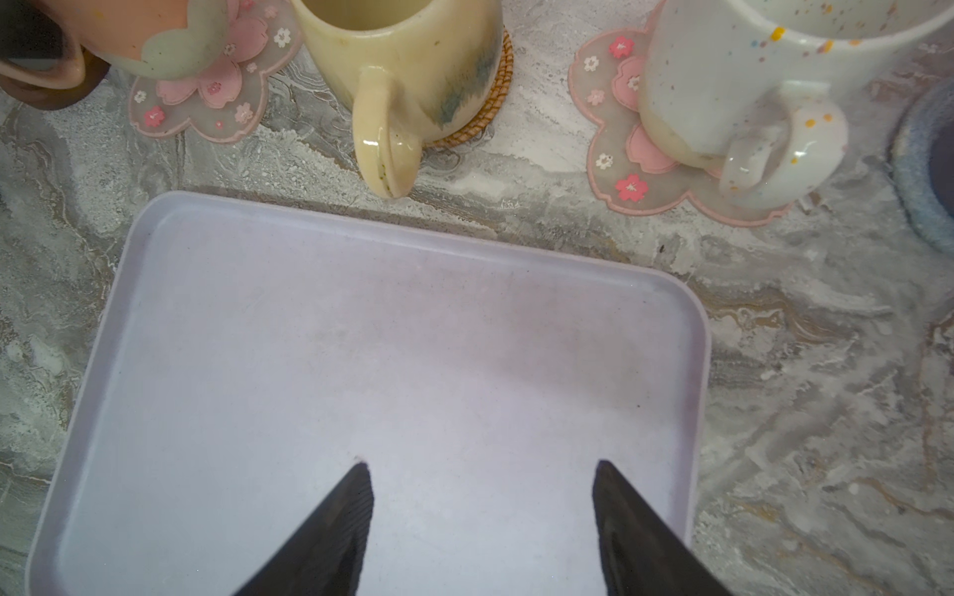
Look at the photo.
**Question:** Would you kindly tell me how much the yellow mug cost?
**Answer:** I'm sorry, but I can't tell the mug's price from a photo.

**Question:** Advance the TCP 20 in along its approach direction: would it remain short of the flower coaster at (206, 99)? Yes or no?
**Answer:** No.

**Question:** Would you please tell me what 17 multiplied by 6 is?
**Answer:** 17 multiplied by 6 is 102.

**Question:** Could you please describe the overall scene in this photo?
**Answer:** The photo looks down on a marbled grey surface with a pale, empty tray that has rounded corners. Several ceramic mugs stand along the top edge, some on pink flower-shaped coasters and one on a woven-looking coaster. Two dark gripper fingers reach in from the bottom.

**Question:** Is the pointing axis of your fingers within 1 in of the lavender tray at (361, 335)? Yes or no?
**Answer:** No.

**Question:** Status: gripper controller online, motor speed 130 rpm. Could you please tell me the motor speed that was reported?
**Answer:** The reported motor speed is 130 rpm.

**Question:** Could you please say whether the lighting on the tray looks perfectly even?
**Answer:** No, the lighting is not perfectly even, as the tray looks brighter in some areas and shaded in others.

